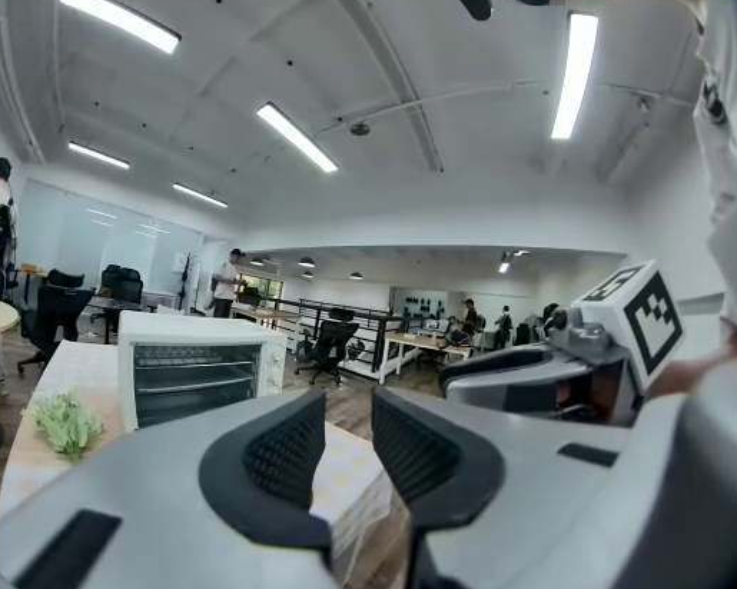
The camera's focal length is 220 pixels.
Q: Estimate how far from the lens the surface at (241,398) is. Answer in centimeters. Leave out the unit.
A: 55.0
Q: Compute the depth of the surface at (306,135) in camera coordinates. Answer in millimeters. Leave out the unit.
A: 1958
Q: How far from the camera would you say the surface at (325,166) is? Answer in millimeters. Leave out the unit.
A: 2473
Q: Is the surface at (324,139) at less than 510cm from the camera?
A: yes
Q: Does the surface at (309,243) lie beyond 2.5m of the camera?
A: yes
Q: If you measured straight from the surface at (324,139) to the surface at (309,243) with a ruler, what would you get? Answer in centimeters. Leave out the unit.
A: 200.3
